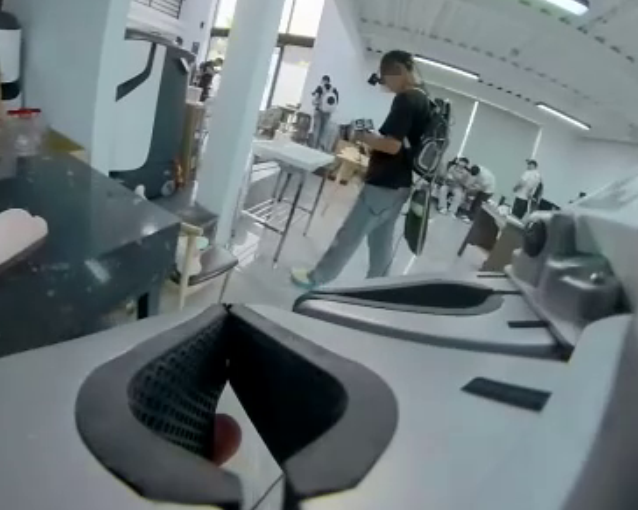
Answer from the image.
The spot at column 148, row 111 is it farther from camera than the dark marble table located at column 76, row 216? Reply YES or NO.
YES
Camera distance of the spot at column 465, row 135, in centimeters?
541.5
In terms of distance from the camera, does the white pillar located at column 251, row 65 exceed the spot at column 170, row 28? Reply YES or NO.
NO
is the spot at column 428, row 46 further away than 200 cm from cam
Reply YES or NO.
YES
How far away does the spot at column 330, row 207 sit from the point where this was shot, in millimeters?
3555
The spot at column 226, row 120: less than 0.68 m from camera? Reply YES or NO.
NO
